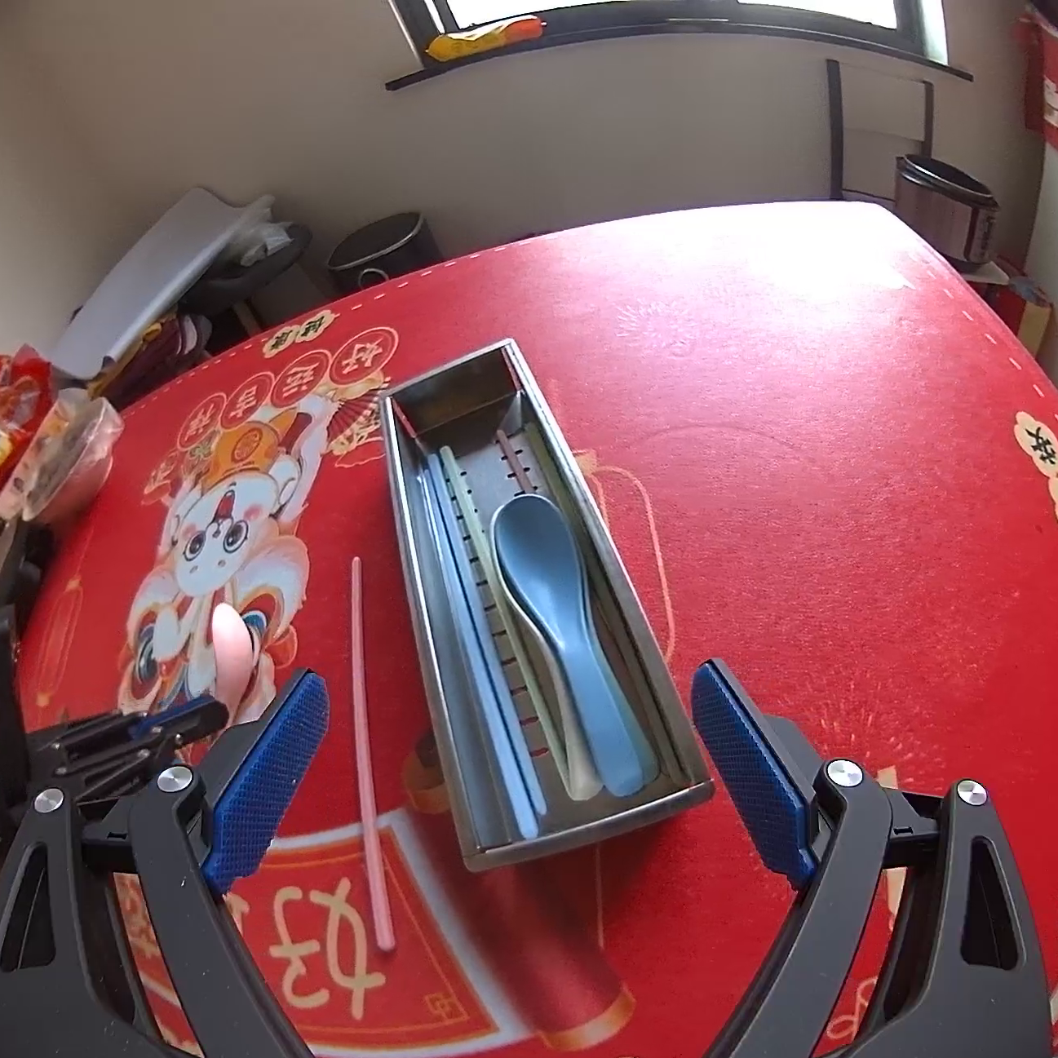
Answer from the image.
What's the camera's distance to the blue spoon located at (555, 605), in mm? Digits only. 225
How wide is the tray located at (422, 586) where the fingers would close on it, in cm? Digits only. 9.5
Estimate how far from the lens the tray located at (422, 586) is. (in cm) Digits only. 23.2
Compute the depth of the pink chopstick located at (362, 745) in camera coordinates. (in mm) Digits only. 235
